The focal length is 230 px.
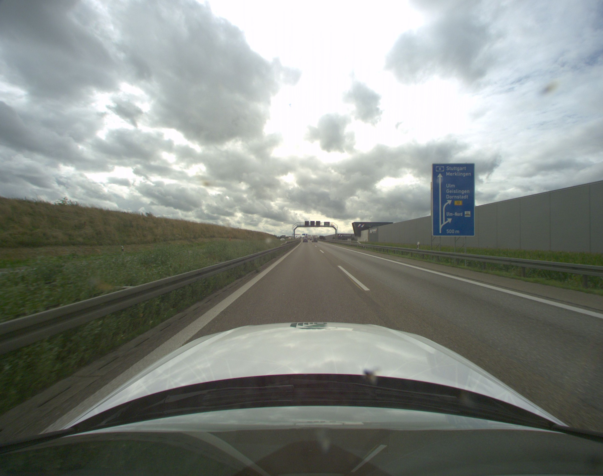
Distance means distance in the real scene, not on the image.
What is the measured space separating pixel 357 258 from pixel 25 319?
652 inches

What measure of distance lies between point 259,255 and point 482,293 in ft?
33.7

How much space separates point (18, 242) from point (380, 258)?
28.4 metres

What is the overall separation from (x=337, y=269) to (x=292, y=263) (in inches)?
148

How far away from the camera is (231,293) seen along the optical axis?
6531 millimetres

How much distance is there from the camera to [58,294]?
2.61 metres

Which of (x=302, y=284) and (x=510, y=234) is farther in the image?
(x=510, y=234)

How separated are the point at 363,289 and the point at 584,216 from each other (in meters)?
69.1

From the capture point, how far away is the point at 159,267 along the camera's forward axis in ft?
15.1

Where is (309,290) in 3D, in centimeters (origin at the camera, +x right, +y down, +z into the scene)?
(11, 158, 668)

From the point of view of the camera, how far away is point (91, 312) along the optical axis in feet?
9.74

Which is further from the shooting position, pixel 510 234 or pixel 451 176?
pixel 510 234

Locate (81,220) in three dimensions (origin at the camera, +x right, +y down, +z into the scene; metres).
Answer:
(-25.94, -1.88, 26.12)

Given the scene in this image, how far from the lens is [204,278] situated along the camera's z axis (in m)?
5.95

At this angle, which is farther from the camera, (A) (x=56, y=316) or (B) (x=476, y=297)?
(B) (x=476, y=297)

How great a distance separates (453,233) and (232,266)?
56.9ft

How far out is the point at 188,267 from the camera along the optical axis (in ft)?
18.5

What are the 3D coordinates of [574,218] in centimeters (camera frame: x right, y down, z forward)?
(5751, -381, 4838)

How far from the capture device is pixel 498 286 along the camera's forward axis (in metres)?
6.98

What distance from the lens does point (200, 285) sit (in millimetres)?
5706

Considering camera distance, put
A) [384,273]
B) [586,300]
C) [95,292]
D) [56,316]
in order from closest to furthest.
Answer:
[56,316] < [95,292] < [586,300] < [384,273]

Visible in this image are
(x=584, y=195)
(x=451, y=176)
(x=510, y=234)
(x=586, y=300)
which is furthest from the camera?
(x=510, y=234)

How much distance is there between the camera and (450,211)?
1791 centimetres
